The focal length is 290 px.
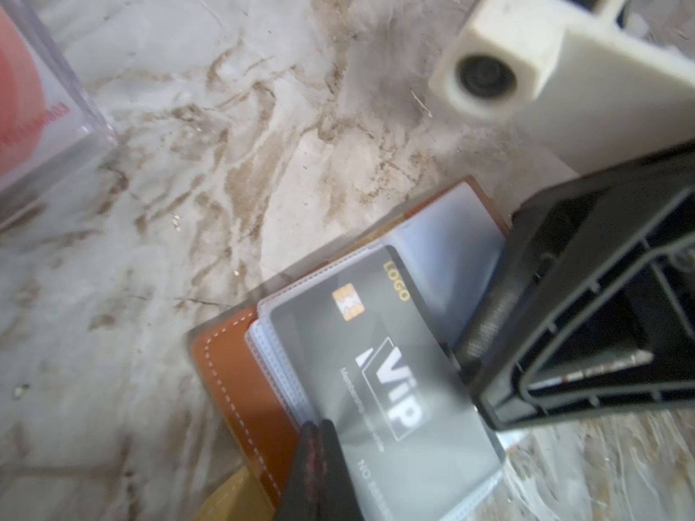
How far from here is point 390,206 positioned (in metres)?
0.14

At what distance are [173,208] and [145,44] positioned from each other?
0.07 m

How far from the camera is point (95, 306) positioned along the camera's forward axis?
85 mm

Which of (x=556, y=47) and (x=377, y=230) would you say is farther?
(x=377, y=230)

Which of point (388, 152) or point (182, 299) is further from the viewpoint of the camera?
point (388, 152)

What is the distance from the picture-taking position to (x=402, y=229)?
0.13 meters

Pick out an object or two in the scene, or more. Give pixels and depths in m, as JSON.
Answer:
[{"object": "dark grey Vip card", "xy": [379, 369], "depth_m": 0.103}]

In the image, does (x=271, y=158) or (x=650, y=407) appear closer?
(x=650, y=407)

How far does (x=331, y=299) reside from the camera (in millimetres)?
105

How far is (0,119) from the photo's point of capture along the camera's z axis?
0.07 meters

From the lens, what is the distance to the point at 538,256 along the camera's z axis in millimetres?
124

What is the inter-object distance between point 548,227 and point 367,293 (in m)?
0.08

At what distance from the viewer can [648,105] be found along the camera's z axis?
0.349 feet

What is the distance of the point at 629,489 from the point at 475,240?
0.448 feet

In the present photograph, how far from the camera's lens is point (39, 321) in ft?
0.26

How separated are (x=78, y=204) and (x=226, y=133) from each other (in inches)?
2.33

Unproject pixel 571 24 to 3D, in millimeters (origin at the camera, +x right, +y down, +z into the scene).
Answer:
(63, -63, 95)

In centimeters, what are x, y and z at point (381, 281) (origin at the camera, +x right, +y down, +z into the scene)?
(1.2, 0.8, 11.3)
